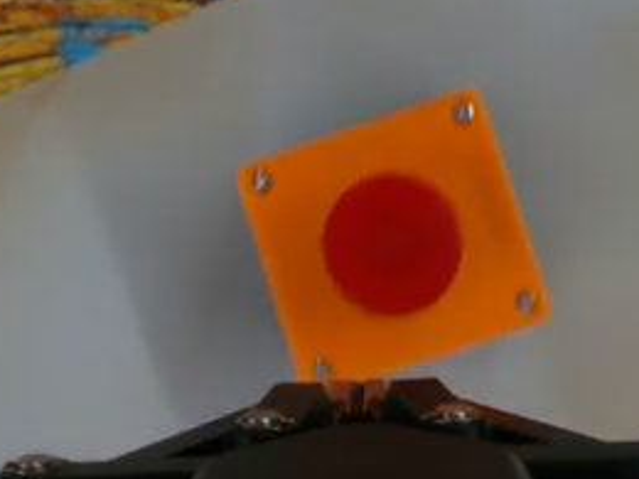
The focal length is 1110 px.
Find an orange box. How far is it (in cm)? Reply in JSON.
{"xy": [387, 222], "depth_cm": 31.2}
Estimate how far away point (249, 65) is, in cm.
40.2
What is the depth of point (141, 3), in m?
0.404
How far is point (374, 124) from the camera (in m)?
0.336
